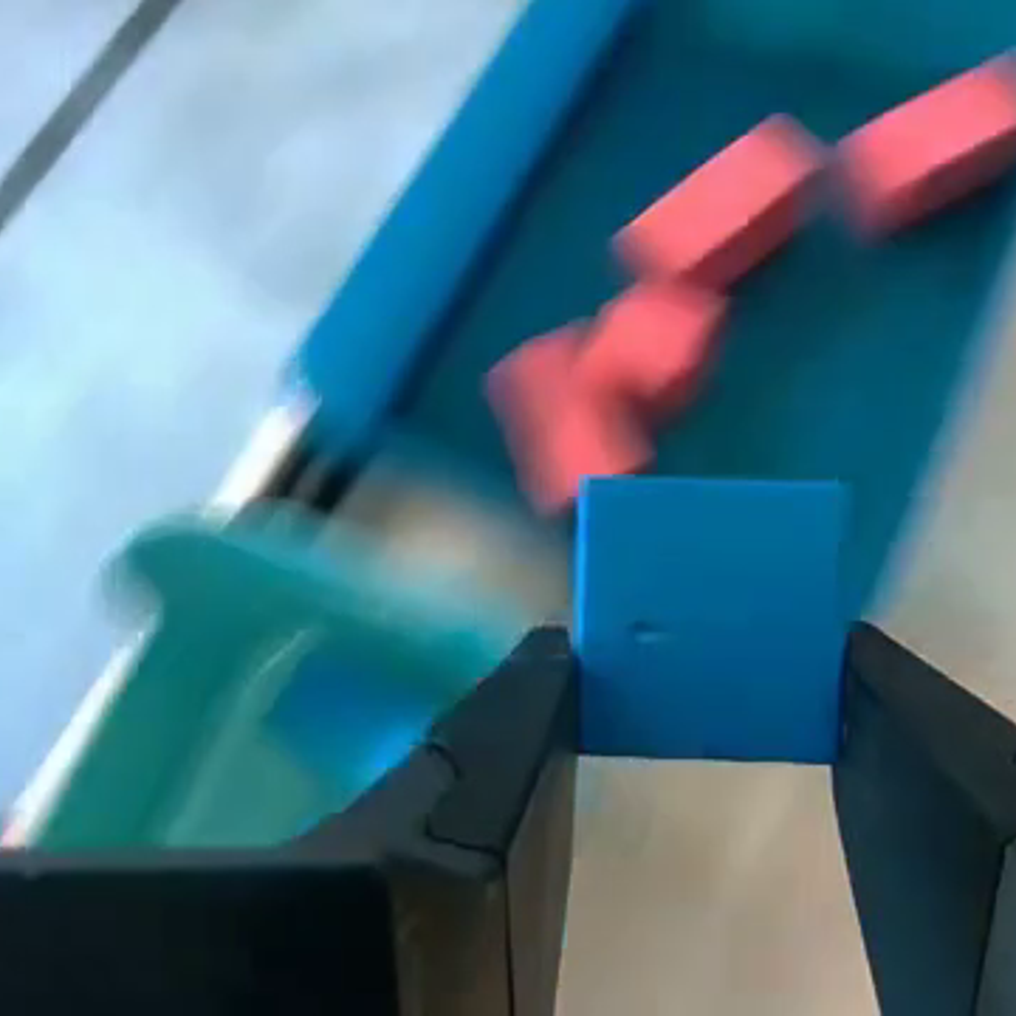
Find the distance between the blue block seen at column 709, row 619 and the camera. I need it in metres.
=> 0.097 metres
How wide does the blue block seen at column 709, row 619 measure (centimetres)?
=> 2.8 centimetres
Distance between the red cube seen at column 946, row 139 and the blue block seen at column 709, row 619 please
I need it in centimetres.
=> 28.1 centimetres
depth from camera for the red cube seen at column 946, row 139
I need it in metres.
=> 0.316 metres
